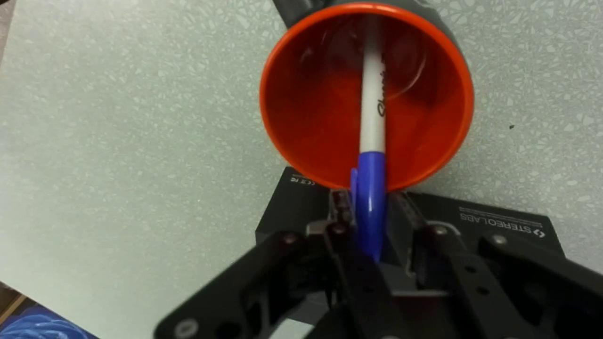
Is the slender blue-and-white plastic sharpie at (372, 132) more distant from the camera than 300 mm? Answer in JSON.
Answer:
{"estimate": false}
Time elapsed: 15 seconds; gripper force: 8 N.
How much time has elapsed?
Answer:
15 seconds
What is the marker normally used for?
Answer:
It is used for writing or drawing on surfaces.
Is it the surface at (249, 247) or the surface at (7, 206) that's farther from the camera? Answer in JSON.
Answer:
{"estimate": "surface at (7, 206)"}
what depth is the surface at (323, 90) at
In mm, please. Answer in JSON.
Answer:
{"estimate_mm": 196}
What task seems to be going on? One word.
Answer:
Placing
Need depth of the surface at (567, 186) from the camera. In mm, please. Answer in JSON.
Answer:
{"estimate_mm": 232}
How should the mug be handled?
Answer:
Gently, without knocking it over.
